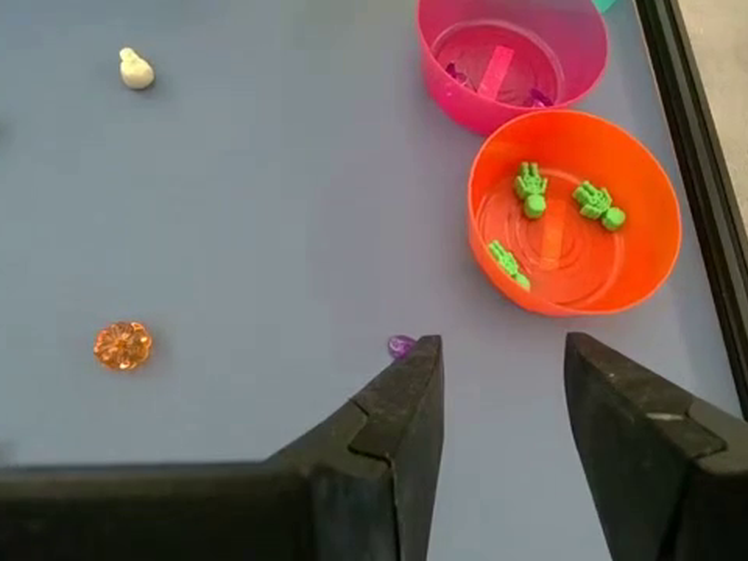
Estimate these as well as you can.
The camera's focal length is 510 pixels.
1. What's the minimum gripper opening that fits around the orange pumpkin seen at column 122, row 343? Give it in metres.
0.026 metres
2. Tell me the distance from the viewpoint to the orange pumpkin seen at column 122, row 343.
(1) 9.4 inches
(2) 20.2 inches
1
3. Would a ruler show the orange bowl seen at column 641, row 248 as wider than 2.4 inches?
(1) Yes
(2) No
1
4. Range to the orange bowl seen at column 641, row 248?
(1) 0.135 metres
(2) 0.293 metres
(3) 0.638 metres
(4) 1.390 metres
2
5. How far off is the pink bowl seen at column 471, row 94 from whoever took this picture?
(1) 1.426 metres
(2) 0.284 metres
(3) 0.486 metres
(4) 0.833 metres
2
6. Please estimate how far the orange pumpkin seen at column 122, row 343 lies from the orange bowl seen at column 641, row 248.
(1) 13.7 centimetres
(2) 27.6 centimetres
2
